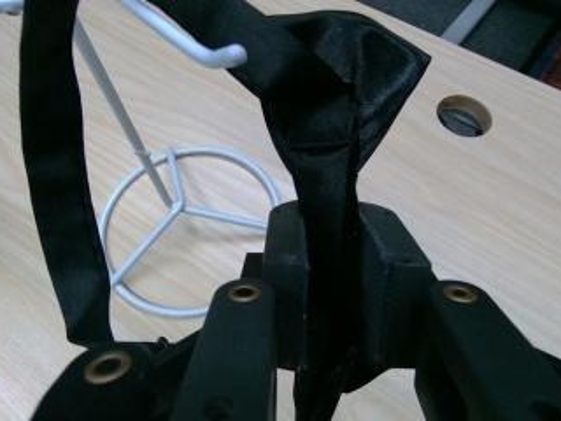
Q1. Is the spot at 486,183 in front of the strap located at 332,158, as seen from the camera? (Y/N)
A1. N

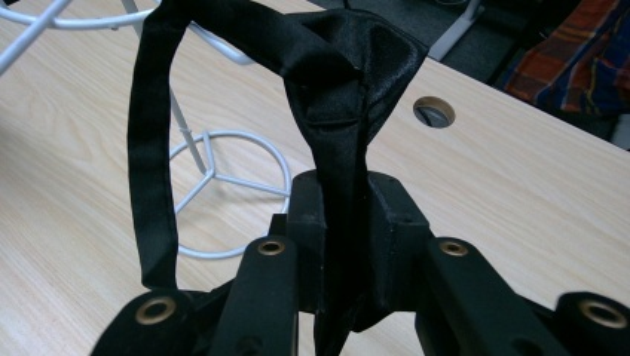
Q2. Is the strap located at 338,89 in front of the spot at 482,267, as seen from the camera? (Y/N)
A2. N

